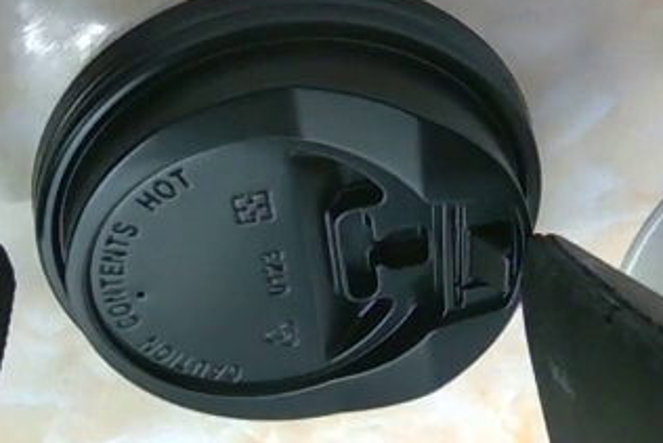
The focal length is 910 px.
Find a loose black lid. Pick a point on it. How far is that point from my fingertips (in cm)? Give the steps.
Where the fingertips would meet: at (264, 259), depth ≈ 14.9 cm
Loose black lid: at (286, 229), depth ≈ 13.9 cm
Forward = object depth − fingertip depth = 13.9 − 14.9 = -1.0 cm
Right of the fingertips ≈ 0.3 cm
Down from the fingertips ≈ -0.6 cm
Distance = √(forward² + right² + down²) = √((-1.0)² + 0.3² + (-0.6)²) = 1.2 cm
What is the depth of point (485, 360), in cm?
19.9
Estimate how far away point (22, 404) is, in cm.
19.2
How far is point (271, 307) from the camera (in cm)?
14.7
